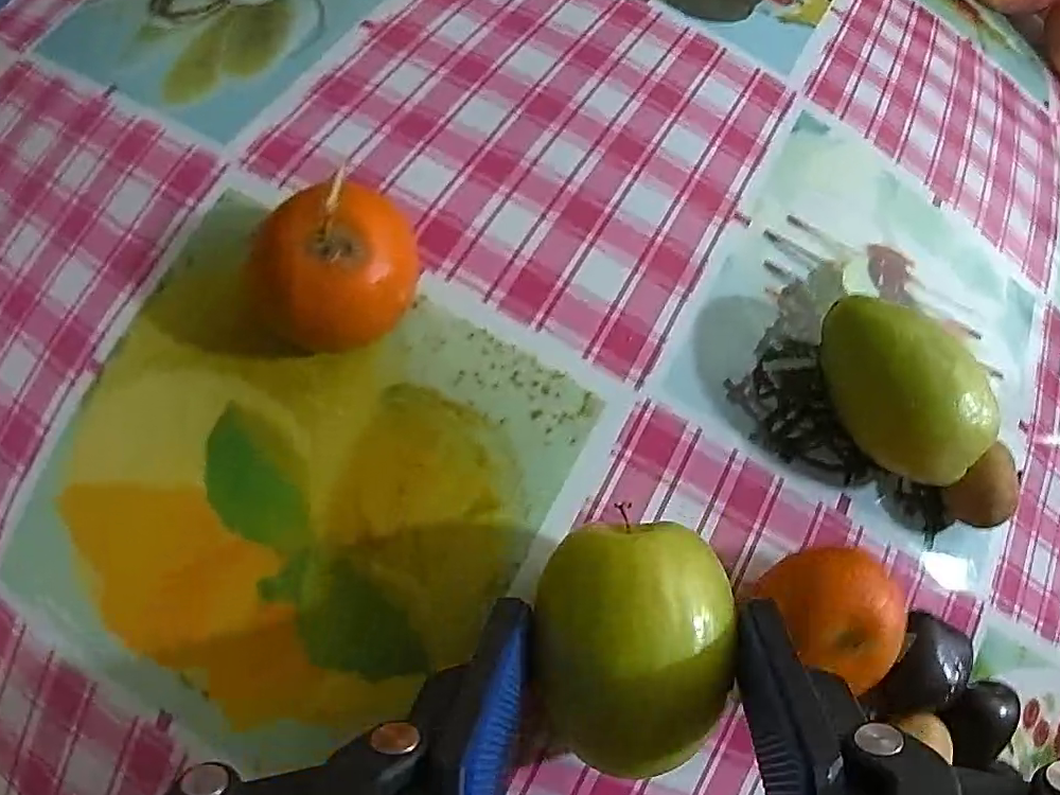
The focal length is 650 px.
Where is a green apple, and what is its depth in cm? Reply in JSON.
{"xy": [630, 604], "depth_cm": 10.1}
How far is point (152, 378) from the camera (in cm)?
12.2
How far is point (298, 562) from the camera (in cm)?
12.5
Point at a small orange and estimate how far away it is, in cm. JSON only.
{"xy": [842, 604], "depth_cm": 12.8}
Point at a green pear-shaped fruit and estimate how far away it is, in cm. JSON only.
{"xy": [913, 393], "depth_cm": 14.2}
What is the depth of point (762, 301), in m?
0.172
